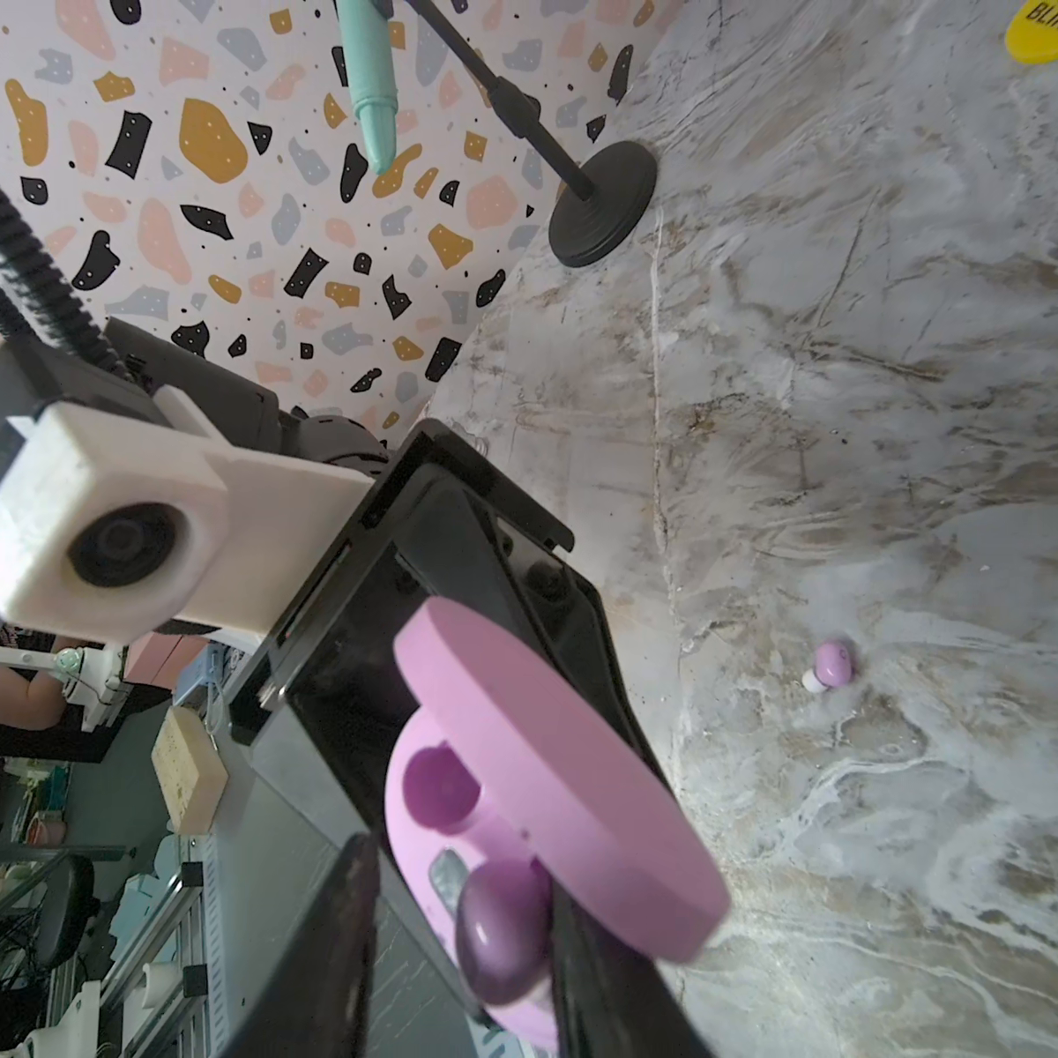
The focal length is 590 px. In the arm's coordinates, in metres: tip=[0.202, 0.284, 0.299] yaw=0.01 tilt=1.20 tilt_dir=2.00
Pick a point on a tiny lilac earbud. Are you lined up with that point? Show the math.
Tiny lilac earbud: at (502, 935)
Spot straight below the gripper: (498, 864)
Gap right in the picture ≈ 0.001 m
Gap up in the picture ≈ -0.009 m
Picture right, in the arm's axes = (cos(yaw), sin(yaw)) = (cos(0.01), sin(0.01)) = (1.000, 0.010)
Picture up, in the arm's axes = (-sin(yaw), cos(yaw)) = (-0.010, 1.000)
Move = gap right * picture right + gap up * picture up = 0.001 * (1.000, 0.010) + (-0.009) * (-0.010, 1.000) = (0.001, -0.009) m
Target = tip + move = (0.202, 0.284) + (0.001, -0.009) = (0.203, 0.275) m
Distance to move = sqrt(0.001^2 + (-0.009)^2) = 0.009 m
Lined up (within 0.02 m)? 0.009 < 0.02, so yes
